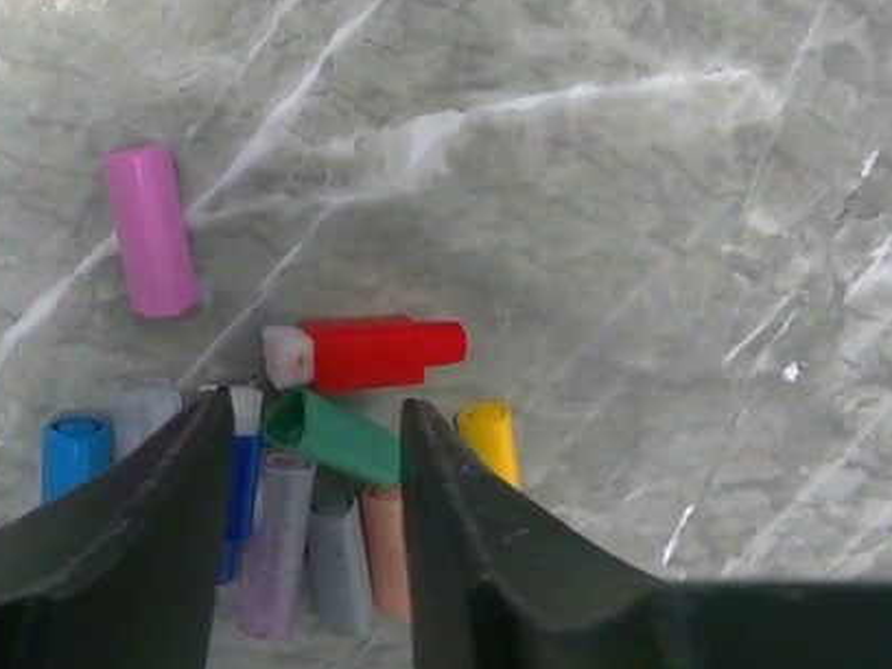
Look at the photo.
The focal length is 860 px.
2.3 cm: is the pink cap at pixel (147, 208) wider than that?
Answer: No.
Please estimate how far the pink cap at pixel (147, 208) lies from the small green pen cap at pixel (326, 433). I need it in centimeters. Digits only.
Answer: 5
